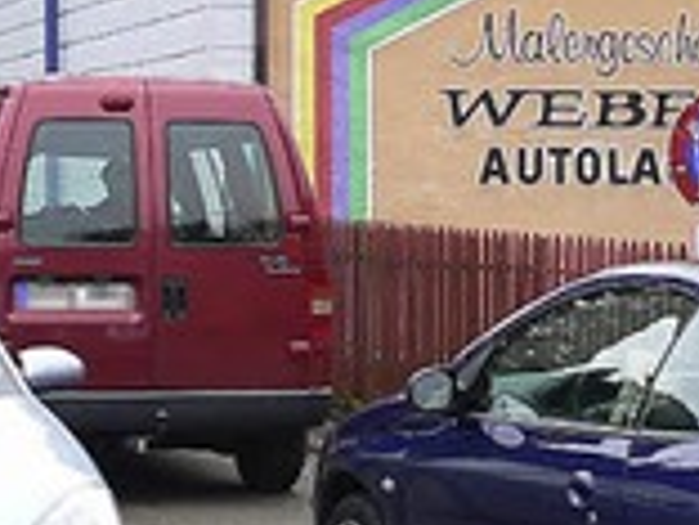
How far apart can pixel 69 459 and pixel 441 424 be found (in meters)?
1.45

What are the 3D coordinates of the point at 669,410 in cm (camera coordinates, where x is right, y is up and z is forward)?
(80, -37, 696)

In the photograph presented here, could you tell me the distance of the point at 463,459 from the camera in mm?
7841

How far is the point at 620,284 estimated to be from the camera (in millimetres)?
7587

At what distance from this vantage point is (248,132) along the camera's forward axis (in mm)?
12691

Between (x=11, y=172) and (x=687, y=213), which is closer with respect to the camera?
(x=11, y=172)

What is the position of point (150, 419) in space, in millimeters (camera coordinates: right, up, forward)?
(-912, -721, 12322)

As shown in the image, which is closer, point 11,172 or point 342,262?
point 11,172

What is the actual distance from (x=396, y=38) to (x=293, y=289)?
273 inches

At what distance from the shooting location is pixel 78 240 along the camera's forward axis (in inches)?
488

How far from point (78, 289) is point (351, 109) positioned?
7065mm

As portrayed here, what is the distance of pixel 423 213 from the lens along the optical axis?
19524mm

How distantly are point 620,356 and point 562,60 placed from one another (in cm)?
1245

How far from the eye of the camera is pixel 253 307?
12.5 m

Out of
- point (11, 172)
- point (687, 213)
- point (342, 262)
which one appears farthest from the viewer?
point (687, 213)

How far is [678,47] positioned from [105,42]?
5237 millimetres

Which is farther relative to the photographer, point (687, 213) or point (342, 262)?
point (687, 213)

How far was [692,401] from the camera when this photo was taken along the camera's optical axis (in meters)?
6.89

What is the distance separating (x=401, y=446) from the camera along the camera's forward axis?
8.28 meters

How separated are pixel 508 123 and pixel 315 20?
1.64 m

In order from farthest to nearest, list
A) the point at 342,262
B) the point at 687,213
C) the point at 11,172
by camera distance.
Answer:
the point at 687,213, the point at 342,262, the point at 11,172

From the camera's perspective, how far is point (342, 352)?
16.3 metres

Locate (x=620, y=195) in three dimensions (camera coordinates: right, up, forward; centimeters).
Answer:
(195, 49, 1995)
